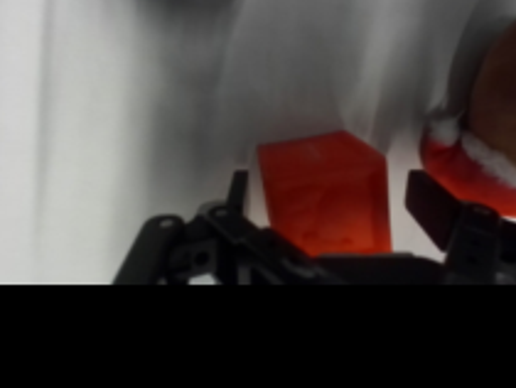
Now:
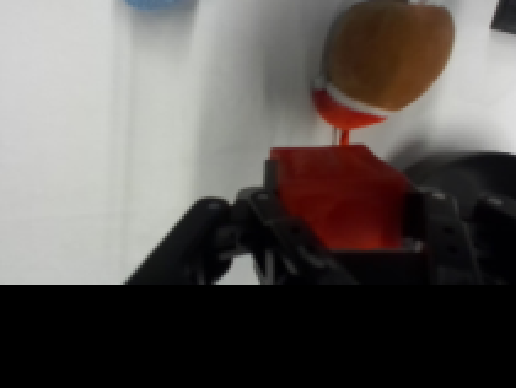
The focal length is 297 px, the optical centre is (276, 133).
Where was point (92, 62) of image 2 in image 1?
[20, 66]
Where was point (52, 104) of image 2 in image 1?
out of view
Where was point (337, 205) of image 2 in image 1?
moved
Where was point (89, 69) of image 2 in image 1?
[15, 80]
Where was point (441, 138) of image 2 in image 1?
out of view
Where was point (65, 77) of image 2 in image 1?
out of view
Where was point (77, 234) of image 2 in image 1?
out of view
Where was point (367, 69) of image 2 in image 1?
out of view
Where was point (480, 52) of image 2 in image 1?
out of view
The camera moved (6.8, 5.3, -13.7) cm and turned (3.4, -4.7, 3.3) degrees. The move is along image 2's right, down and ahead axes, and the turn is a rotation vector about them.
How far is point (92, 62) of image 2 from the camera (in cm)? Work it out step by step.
Match in image 1: (20, 66)
Lens distortion: small
With the camera's turn undone = (20, 66) rotated by (-3.4, 4.7, -3.3) degrees = (59, 101)
Disparity in y = 101 - 62 = 39 px
Pixels from centre = 101 - 133 = -32 px
Depth = (focal length · move down - pixels from centre · move ahead) / disparity = (297 · 5.3 - (-32) · (-13.7)) / 39 = (1574.1 - 438.4) / 39 = 1135.7 / 39 = 29.1 cm
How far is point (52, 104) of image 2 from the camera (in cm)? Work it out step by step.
Match in image 1: out of view, so can't triangulate
Depth by eye ≈ 30.0 cm
